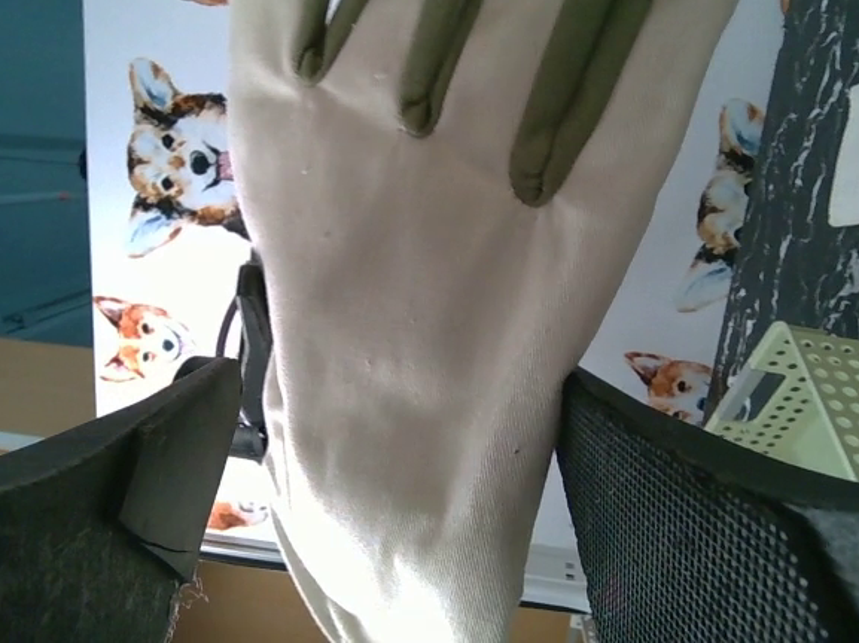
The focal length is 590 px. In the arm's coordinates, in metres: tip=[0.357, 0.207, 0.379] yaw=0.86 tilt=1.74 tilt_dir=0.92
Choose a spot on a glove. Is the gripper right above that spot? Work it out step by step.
Glove: pixel (453, 148)
Going straight down, the gripper lands at: (393, 368)
Offset right in the image ≈ 0.027 m
Offset up in the image ≈ -0.051 m (measured in the arm's xy plane; from this camera angle, the point appears above the landing spot)
Image right, in the arm's axes = (cos(yaw), sin(yaw)) = (cos(0.86), sin(0.86)) = (0.652, 0.758)
Image up, in the arm's axes = (-sin(yaw), cos(yaw)) = (-0.758, 0.652)
Move = offset right × image right + offset up × image up = 0.027 × (0.652, 0.758) + (-0.051) × (-0.758, 0.652) = (0.056, -0.013) m
Goal = tip + move = (0.357, 0.207) + (0.056, -0.013) = (0.413, 0.194) m
Distance to move = √(0.056² + (-0.013)²) = 0.057 m
Lined up (within 0.02 m)? 0.057 ≥ 0.02, so no
